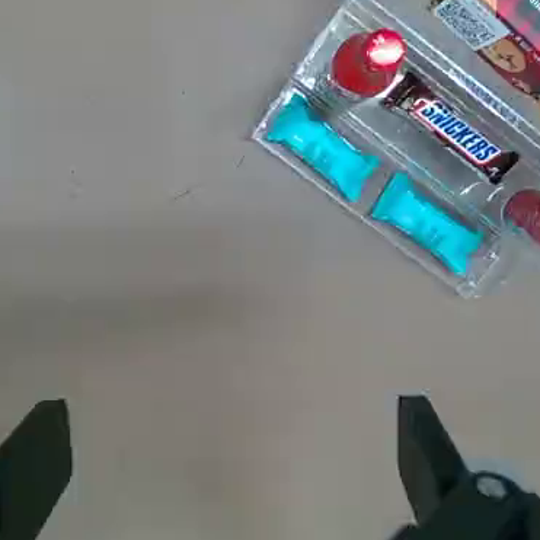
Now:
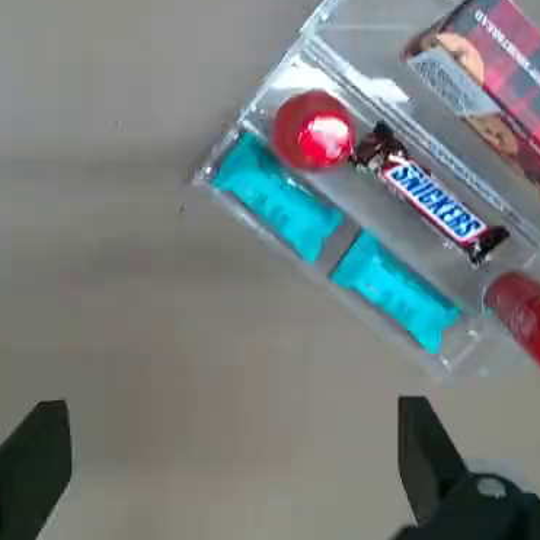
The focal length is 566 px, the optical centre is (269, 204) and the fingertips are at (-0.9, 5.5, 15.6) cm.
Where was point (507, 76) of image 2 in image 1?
[514, 4]
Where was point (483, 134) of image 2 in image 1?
[496, 62]
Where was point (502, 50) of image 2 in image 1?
out of view
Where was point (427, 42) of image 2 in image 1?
out of view
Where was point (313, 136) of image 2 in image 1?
[375, 52]
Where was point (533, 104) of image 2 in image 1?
[535, 23]
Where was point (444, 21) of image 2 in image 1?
out of view
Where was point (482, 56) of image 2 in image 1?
out of view
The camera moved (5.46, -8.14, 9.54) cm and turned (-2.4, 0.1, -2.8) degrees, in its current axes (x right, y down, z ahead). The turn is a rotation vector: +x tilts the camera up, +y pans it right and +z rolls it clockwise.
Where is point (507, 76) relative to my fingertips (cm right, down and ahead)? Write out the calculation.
Match in image 1: (514, 4)
Lens distortion: small
Without the rotation = (514, 4) rotated by (2.4, -0.1, 2.8) degrees = (527, -10)
Disparity in y = -10 - 76 = -86 px
Pixels from centre = -10 - 204 = -214 px
Depth = (focal length * move down - pixels from centre * move ahead) / disparity = (566 * (-8.14) - (-214) * 9.54) / (-86) = (-4607.24 - (-2041.56)) / (-86) = -2565.68 / (-86) = 29.8 cm
Right of the camera = (x - centre x) * depth / focal length = (507 - 269) * 29.8 / 566 = 12.5 cm
Down from the camera = (y - centre y) * depth / focal length = (76 - 204) * 29.8 / 566 = -6.7 cm
Offset = (right, down, depth) - fingertips = (12.5, -6.7, 29.8) - (-0.9, 5.5, 15.6) = (13.4, -12.2, 14.2) cm
Between the fingers? no
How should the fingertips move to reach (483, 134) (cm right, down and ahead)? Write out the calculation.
Match in image 1: (496, 62)
Lens distortion: small
Without the rotation = (496, 62) rotated by (2.4, -0.1, 2.8) degrees = (505, 48)
Disparity in y = 48 - 134 = -86 px
Pixels from centre = 48 - 204 = -156 px
Depth = (focal length * move down - pixels from centre * move ahead) / disparity = (566 * (-8.14) - (-156) * 9.54) / (-86) = (-4607.24 - (-1488.24)) / (-86) = -3119 / (-86) = 36.3 cm
Right of the camera = (x - centre x) * depth / focal length = (483 - 269) * 36.3 / 566 = 13.7 cm
Down from the camera = (y - centre y) * depth / focal length = (134 - 204) * 36.3 / 566 = -4.5 cm
Offset = (right, down, depth) - fingertips = (13.7, -4.5, 36.3) - (-0.9, 5.5, 15.6) = (14.6, -10.0, 20.7) cm
Between the fingers? no
